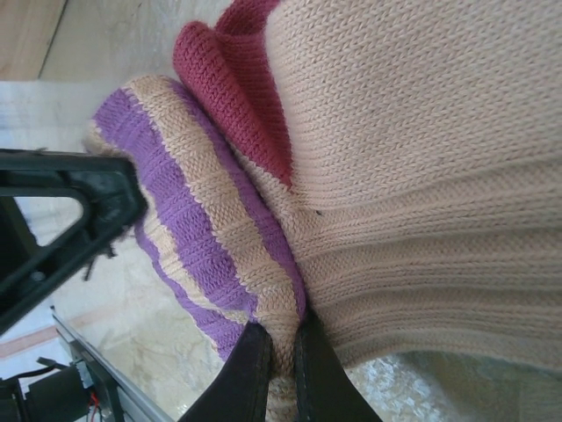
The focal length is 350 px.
Q: The surface at 477,280 is how far from the camera?
A: 63 millimetres
Q: Any idea how far the surface at 346,118 is from the surface at 317,330?
A: 45 millimetres
Q: In terms of distance to the camera, which is greater: the surface at 183,82 or the surface at 520,251?
A: the surface at 183,82
